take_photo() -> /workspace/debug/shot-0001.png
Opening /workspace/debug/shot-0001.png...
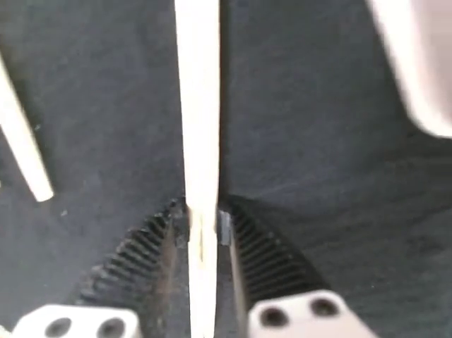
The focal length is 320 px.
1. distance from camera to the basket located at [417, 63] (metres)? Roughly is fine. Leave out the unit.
0.09
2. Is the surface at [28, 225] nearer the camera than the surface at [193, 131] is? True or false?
False
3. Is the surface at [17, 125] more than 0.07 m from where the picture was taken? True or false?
True
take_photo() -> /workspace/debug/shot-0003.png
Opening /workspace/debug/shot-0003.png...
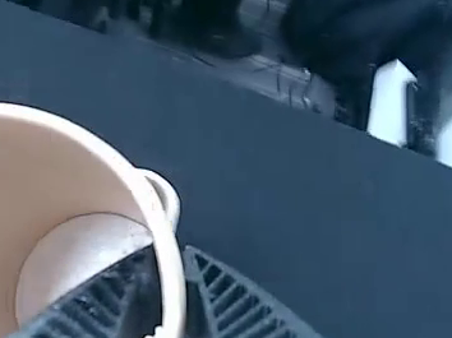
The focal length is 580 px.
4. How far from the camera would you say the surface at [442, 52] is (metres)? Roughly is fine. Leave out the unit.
1.27
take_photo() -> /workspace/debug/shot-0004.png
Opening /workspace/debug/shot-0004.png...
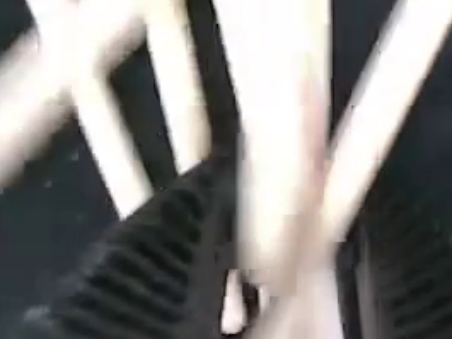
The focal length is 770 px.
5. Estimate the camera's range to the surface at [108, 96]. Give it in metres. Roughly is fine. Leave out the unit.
0.13
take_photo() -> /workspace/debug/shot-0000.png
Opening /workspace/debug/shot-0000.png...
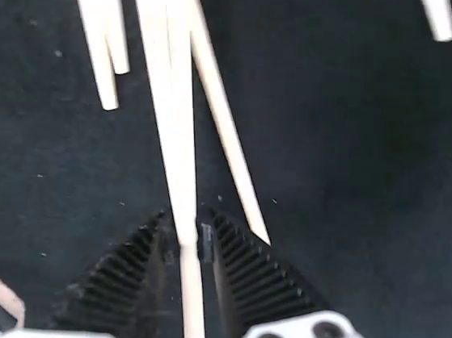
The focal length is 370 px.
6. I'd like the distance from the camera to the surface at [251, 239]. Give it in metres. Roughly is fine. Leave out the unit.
0.11
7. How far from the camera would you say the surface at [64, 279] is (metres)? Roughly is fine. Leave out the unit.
0.16
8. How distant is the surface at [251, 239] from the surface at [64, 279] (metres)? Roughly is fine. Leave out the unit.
0.09
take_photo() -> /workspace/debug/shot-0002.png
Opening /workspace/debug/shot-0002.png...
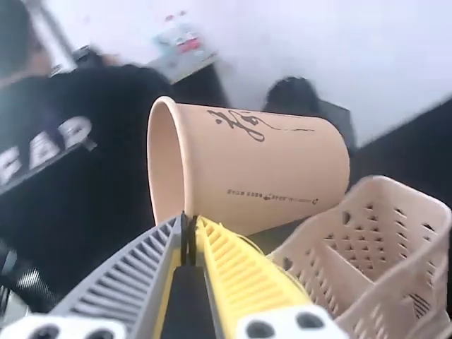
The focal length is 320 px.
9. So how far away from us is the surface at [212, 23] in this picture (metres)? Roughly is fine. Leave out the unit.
1.44
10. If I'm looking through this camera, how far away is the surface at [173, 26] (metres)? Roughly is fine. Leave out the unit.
1.55
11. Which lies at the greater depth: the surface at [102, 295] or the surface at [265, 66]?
surface at [265, 66]
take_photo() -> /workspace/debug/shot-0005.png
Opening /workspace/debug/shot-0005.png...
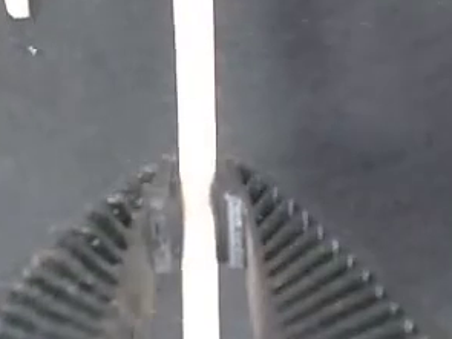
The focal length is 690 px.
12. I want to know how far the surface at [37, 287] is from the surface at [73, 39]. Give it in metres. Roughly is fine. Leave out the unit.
0.09
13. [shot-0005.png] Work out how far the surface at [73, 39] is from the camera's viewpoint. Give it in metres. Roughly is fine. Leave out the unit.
0.17
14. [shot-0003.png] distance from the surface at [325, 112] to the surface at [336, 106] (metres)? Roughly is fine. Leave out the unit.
0.04
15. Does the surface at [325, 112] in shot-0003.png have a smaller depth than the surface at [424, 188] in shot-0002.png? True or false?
False
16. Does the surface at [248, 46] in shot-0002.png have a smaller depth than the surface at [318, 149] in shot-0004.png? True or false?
False
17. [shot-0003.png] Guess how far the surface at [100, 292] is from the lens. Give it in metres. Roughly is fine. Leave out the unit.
0.11
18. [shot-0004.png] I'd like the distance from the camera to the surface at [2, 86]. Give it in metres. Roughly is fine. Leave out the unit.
0.13
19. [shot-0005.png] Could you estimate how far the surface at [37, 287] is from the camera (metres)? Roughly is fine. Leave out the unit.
0.10
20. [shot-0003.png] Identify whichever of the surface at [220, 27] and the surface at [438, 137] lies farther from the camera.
surface at [220, 27]
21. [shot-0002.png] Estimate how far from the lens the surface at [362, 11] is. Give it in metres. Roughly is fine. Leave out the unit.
0.83
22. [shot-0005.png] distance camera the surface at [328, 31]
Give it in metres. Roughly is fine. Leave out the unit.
0.18
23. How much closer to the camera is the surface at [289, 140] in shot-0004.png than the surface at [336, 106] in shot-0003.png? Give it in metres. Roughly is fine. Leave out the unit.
1.29
